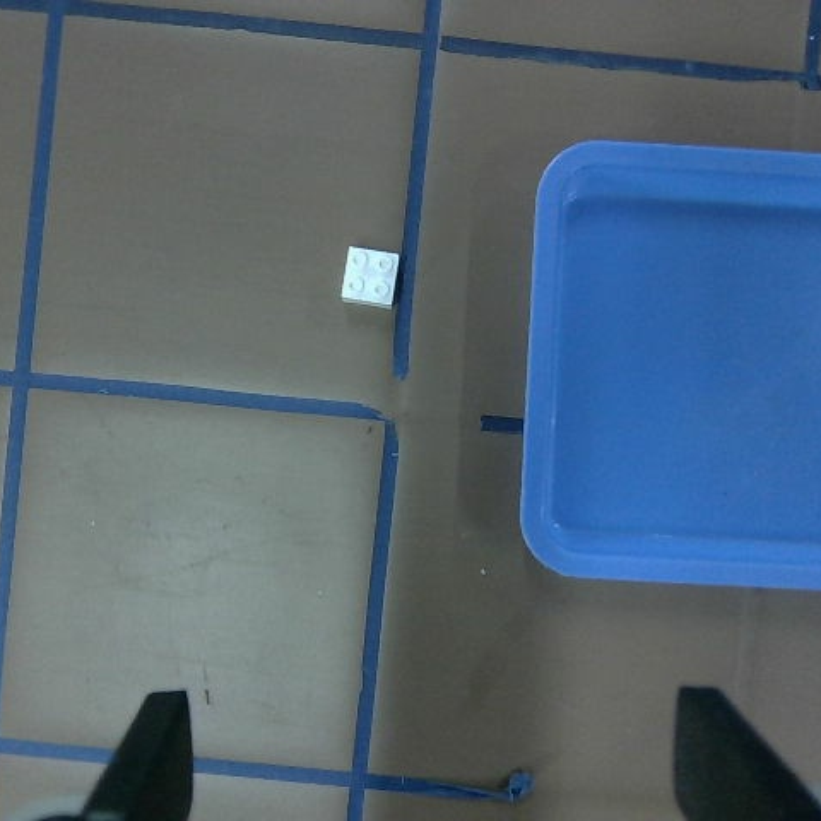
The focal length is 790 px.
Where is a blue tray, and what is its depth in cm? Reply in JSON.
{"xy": [722, 426], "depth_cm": 51.1}
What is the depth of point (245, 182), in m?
0.512
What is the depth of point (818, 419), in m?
0.511
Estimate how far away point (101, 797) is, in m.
0.111
